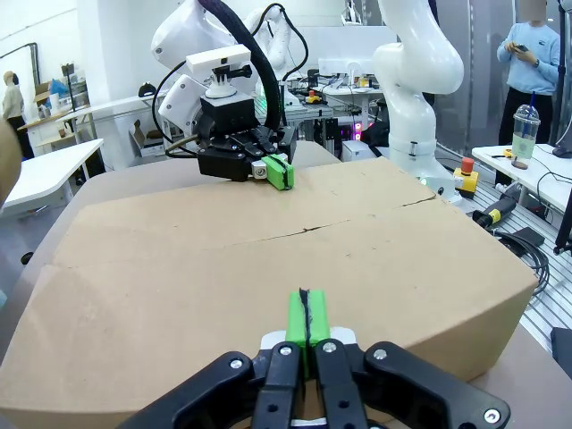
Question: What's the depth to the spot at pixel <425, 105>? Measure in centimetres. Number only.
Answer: 64.4

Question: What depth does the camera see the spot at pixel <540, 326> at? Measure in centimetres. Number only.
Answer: 39.3

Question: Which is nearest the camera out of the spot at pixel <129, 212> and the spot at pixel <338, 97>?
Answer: spot at pixel <129, 212>

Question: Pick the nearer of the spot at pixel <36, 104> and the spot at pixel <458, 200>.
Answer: spot at pixel <458, 200>

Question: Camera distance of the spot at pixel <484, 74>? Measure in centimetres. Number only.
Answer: 251.8

